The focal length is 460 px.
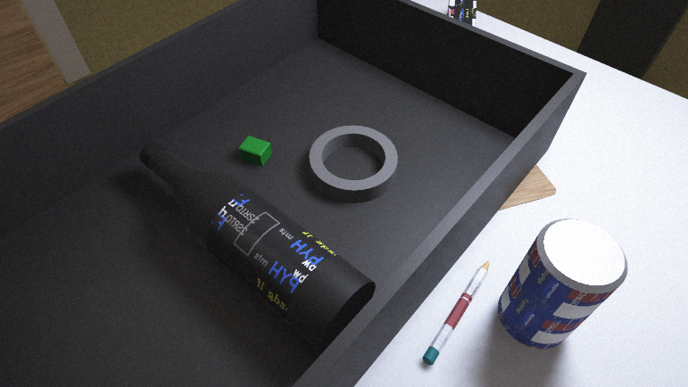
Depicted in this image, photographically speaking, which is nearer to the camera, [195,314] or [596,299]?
[596,299]

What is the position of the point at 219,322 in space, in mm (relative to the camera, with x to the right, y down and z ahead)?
(-120, 124, 440)

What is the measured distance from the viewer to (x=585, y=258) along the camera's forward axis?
35.2 cm

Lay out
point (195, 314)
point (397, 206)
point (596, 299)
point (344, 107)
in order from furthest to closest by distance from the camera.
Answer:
1. point (344, 107)
2. point (397, 206)
3. point (195, 314)
4. point (596, 299)

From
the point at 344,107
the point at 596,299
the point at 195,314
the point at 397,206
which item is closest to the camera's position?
the point at 596,299

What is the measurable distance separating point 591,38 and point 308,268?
2146mm

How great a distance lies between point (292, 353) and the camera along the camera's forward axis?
16.65 inches

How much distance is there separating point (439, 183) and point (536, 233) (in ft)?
0.392

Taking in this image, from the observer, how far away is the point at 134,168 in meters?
0.560

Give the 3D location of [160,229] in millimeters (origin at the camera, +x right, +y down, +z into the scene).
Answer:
(-205, 40, 505)

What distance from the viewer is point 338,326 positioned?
39.7cm

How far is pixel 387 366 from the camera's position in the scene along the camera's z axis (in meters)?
0.421

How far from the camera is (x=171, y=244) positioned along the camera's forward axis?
493 mm

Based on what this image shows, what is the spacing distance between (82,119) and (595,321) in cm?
56.9

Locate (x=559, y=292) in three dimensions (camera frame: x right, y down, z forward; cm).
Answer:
(16.3, 7.5, 35.4)

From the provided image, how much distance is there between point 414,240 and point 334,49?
36.6 centimetres

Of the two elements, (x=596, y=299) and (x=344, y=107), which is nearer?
(x=596, y=299)

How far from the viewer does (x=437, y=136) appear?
60.0cm

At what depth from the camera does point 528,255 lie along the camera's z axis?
0.381m

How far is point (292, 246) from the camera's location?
15.96 inches

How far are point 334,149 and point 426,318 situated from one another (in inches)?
9.40

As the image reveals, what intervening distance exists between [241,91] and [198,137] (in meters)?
0.104

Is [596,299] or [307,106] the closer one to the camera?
[596,299]
